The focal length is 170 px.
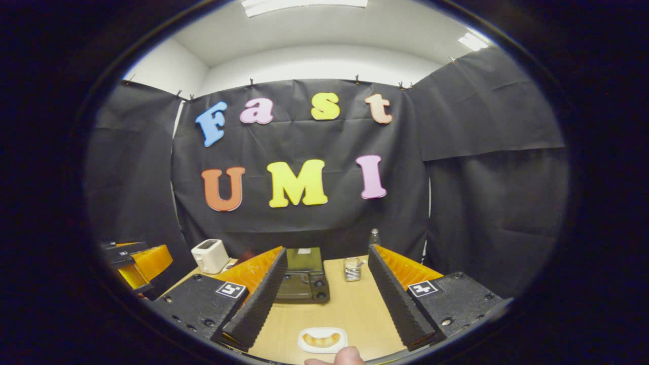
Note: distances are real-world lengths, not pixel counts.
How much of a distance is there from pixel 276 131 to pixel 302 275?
950 mm

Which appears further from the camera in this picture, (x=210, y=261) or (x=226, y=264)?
(x=226, y=264)

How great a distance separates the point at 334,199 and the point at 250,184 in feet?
1.801

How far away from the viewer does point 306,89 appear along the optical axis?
1.049 meters

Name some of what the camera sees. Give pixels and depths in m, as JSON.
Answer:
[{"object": "bottle", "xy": [374, 236], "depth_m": 0.810}, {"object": "metal holder", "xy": [352, 268], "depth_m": 0.664}, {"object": "oven", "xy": [307, 281], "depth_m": 0.456}]

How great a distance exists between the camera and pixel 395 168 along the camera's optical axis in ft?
3.590

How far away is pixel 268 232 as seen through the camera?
958 millimetres

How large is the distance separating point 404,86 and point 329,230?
1636 millimetres

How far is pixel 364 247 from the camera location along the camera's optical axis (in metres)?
1.023

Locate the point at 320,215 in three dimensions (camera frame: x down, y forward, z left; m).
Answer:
(0.211, 1.012, 0.035)

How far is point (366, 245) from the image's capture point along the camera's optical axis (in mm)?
1024

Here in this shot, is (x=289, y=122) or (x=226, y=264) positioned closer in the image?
(x=226, y=264)

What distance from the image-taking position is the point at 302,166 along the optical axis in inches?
40.30

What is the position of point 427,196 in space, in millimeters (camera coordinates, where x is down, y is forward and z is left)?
(89, 1074, -776)

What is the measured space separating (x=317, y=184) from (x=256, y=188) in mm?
390

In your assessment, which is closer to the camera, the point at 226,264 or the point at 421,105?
the point at 226,264

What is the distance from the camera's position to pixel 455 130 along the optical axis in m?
0.759

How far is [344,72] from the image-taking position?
1116 millimetres
